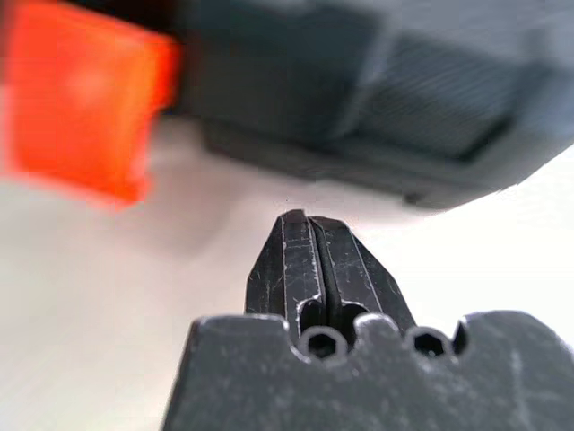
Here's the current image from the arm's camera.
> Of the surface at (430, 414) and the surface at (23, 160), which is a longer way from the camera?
surface at (23, 160)
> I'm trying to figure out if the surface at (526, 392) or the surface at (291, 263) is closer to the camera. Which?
surface at (526, 392)
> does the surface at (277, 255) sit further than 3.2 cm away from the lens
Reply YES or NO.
YES
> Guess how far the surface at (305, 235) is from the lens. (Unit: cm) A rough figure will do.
8
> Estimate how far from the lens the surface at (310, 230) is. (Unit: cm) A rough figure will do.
8
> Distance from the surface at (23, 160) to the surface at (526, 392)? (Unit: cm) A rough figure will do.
9
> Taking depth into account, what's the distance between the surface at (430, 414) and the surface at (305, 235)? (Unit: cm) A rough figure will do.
4
